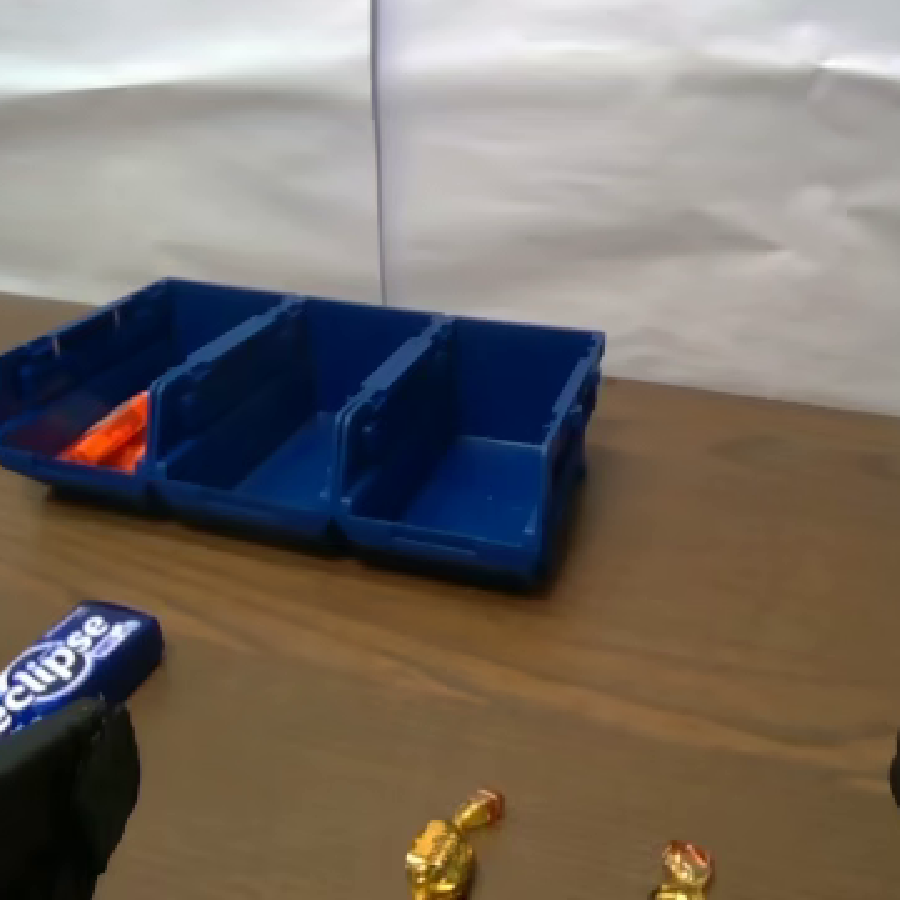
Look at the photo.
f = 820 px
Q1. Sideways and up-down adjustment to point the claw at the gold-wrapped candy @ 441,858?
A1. left: 2.9 centimeters, down: 16.5 centimeters

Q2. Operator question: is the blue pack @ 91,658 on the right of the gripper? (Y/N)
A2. N

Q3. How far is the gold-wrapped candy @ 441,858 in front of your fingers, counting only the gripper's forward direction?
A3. 9.7 centimeters

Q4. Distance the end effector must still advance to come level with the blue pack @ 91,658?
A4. 15.9 centimeters

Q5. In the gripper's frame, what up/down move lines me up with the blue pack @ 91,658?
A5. down: 13.9 centimeters

